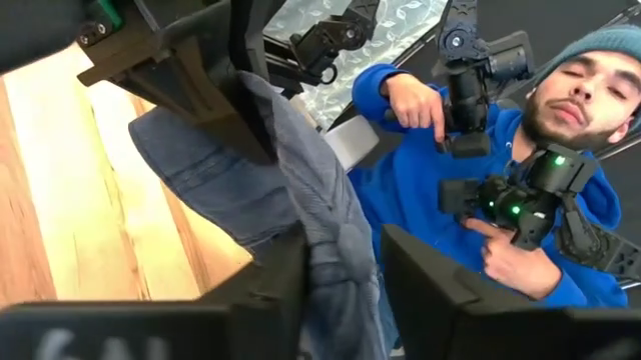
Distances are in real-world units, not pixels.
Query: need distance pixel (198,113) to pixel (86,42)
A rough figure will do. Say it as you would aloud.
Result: four centimetres
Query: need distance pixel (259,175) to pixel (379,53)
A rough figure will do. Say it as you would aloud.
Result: two hundred twenty centimetres
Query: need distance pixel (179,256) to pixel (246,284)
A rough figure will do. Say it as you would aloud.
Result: twenty-three centimetres
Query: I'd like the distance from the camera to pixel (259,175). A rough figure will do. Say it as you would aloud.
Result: fourteen centimetres
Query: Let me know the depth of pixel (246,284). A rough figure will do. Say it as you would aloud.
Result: six centimetres
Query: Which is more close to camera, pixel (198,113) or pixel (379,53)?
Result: pixel (198,113)
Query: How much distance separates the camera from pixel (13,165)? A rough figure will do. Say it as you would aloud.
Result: twenty-one centimetres
